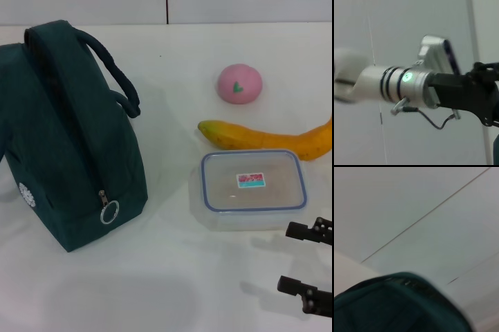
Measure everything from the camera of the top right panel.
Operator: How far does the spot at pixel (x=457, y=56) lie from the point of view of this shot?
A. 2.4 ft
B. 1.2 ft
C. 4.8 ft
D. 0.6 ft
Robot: C. 4.8 ft
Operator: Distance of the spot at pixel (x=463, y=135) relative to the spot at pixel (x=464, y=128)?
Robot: 0.1 ft
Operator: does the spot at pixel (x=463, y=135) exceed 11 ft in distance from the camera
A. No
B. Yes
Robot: A. No
